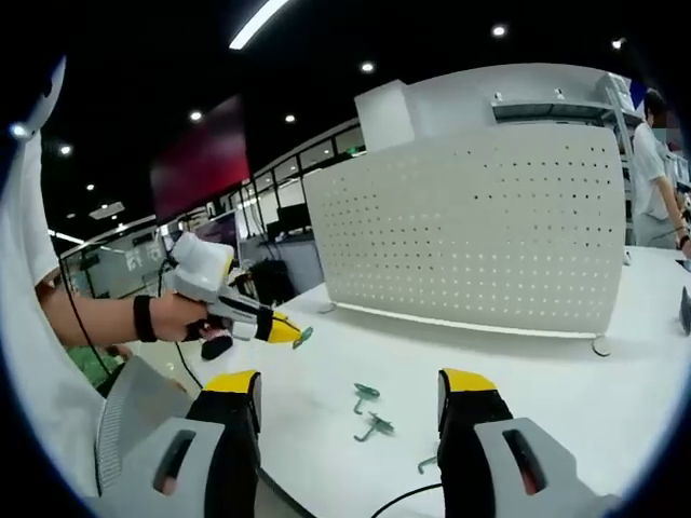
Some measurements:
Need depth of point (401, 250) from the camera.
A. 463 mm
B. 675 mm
A
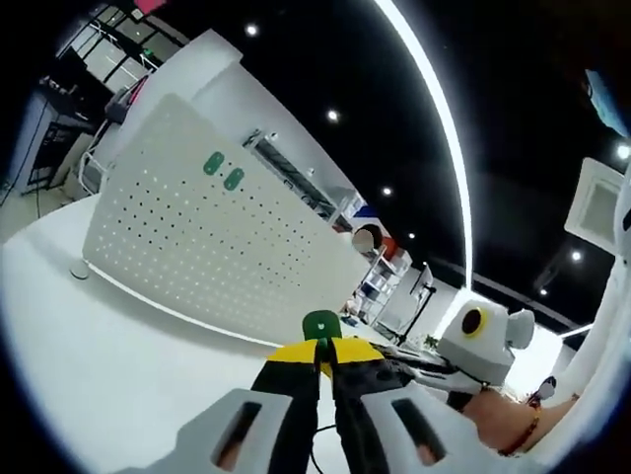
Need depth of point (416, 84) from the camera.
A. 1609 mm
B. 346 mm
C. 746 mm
A
